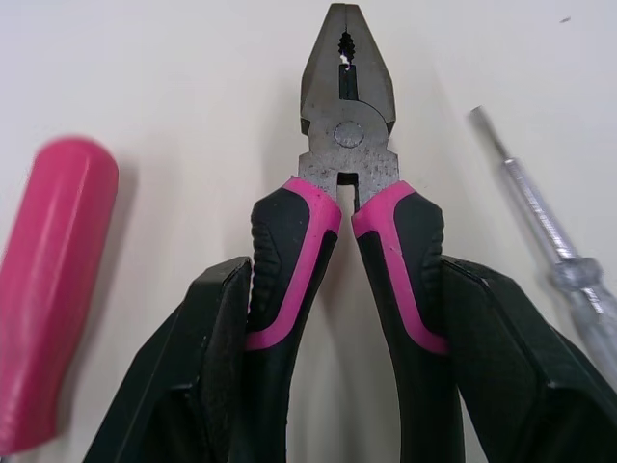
Report the point-to-point distance between the spot at [17, 227] and the pink-and-black-handled steel pliers at [347, 126]. Use cm. 9.7
Would you say the pink-and-black-handled steel pliers at [347, 126] sits under 4.7 centimeters away from the camera? no
distance from the spot at [277, 424] to the spot at [329, 27] in cm? 10.8
How much is the distance from the spot at [302, 290] to the spot at [192, 140] in cm? 8.8
Depth estimate for the spot at [17, 227], please. Use cm. 10.6
